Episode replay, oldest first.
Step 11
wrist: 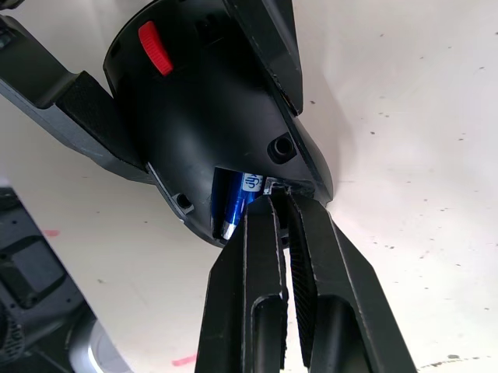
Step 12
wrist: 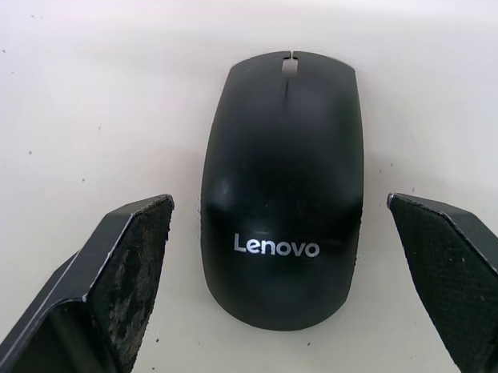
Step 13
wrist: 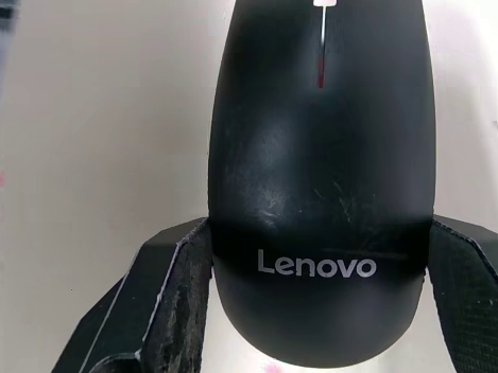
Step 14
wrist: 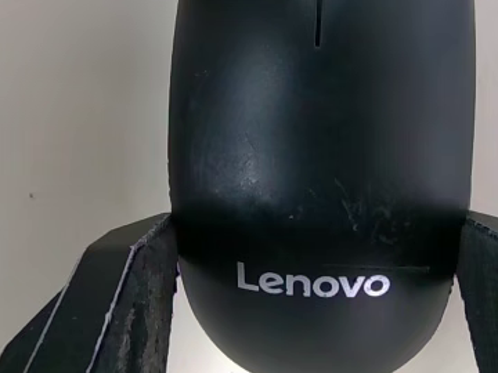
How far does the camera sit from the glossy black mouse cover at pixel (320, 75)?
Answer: About 9.2 cm
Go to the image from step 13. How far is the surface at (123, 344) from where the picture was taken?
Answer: About 5.9 cm
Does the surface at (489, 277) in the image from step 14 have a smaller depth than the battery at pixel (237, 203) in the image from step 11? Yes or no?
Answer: Yes
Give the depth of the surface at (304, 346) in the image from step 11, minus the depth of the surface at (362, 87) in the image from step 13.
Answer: -3.1 cm
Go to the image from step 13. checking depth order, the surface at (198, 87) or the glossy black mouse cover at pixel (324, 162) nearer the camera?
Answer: The glossy black mouse cover at pixel (324, 162)
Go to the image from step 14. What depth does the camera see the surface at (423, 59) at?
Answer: About 9.4 cm
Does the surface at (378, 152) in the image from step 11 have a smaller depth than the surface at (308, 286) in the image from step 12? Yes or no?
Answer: No
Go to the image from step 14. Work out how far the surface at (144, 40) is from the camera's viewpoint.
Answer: About 12.8 cm
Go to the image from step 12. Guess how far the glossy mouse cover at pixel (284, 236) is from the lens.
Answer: About 9.3 cm
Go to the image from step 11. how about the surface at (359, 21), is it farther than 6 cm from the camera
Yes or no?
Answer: Yes
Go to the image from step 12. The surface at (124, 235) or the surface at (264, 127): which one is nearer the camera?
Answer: The surface at (124, 235)
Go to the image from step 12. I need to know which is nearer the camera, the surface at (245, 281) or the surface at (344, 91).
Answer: The surface at (245, 281)
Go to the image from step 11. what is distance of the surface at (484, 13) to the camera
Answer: About 9.8 cm
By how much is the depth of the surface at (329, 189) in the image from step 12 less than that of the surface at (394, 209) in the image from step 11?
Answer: 2.5 cm
